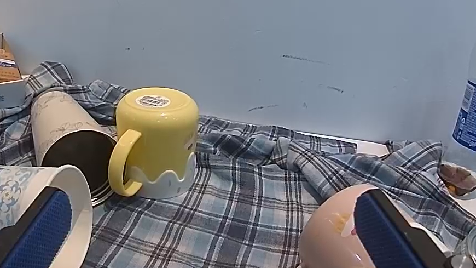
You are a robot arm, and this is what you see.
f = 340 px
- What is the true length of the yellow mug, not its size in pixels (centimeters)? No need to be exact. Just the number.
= 11
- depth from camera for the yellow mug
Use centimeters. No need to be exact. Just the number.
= 31
